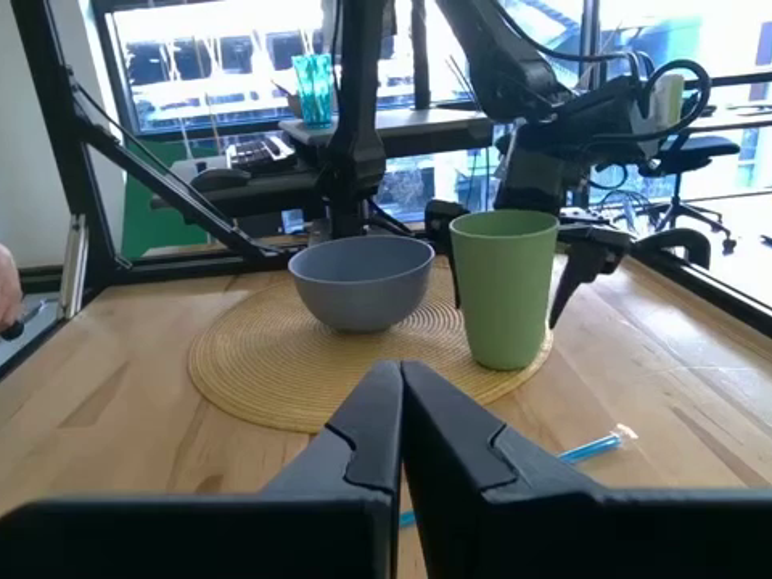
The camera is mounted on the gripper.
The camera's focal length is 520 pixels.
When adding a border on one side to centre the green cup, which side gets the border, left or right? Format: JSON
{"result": "right"}
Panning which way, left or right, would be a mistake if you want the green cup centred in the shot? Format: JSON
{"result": "left"}
